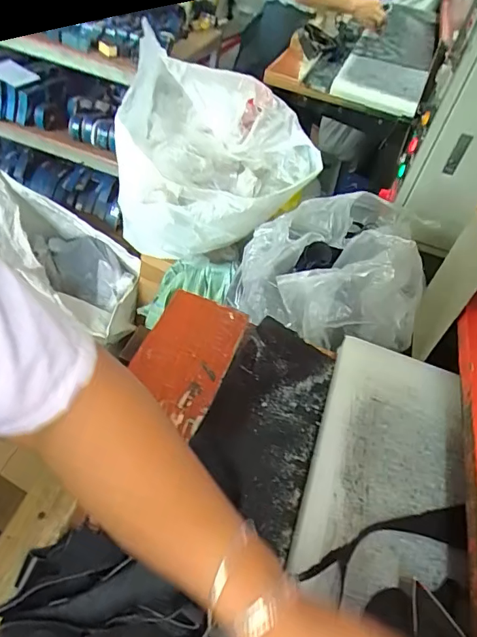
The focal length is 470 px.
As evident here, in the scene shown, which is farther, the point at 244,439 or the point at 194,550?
the point at 244,439

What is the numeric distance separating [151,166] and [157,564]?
0.857 metres

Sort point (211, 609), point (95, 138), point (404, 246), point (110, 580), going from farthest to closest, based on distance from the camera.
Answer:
1. point (95, 138)
2. point (404, 246)
3. point (110, 580)
4. point (211, 609)

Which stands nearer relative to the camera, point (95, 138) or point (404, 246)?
point (404, 246)

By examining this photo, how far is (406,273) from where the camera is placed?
0.678 metres

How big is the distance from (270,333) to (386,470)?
217mm

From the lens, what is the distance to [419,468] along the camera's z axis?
1.713ft

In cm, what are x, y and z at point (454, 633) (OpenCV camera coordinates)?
(18.0, 26.3, 39.1)

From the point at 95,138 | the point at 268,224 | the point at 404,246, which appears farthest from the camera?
the point at 95,138

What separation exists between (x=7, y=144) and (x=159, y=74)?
702mm

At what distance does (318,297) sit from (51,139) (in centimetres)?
97.0

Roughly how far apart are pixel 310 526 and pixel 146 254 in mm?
1042

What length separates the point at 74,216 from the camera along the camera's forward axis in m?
1.420

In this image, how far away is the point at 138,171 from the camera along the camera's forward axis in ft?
3.422

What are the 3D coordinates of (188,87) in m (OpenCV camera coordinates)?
(-0.112, -0.518, 1.053)

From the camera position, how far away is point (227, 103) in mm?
1052

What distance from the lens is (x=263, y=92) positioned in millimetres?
1123

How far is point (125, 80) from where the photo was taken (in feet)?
3.346

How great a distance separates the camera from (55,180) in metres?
1.543

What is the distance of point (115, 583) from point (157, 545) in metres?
0.114

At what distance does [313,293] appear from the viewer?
2.205ft

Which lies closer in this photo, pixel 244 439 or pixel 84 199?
pixel 244 439

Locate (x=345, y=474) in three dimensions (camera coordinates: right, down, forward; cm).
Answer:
(11.4, 16.7, 50.1)
